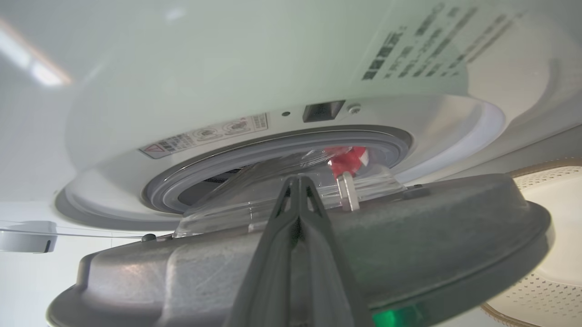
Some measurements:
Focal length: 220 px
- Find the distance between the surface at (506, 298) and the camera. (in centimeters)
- 40.0 centimeters
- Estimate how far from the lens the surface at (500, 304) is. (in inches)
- 15.8 inches
